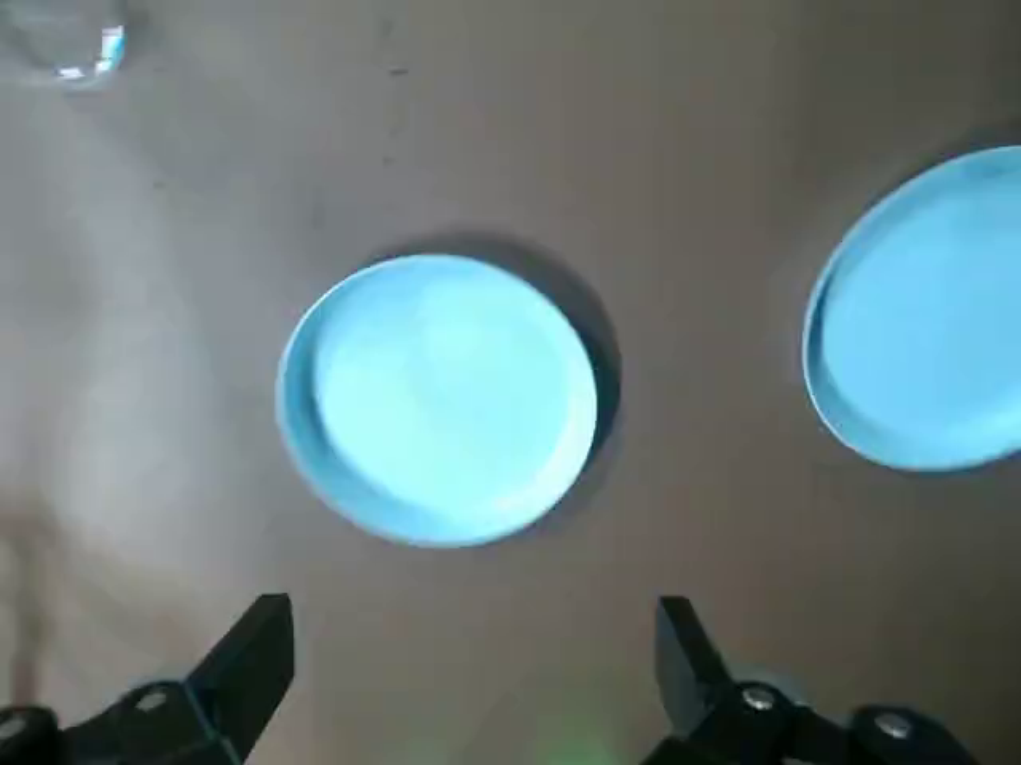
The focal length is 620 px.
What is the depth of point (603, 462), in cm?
39.3
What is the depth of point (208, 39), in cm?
29.9
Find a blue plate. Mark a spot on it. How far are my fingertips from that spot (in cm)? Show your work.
Where the fingertips would meet: pixel (478, 601), depth ≈ 15.6 cm
Blue plate: pixel (437, 383), depth ≈ 37.0 cm
Forward = object depth − fingertip depth = 37.0 − 15.6 = 21.4 cm
Right of the fingertips ≈ -3.6 cm
Down from the fingertips ≈ -5.6 cm
Total distance = √(forward² + right² + down²) = √(21.4² + (-3.6)² + (-5.6)²) = 22.4 cm
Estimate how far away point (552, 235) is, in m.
0.337
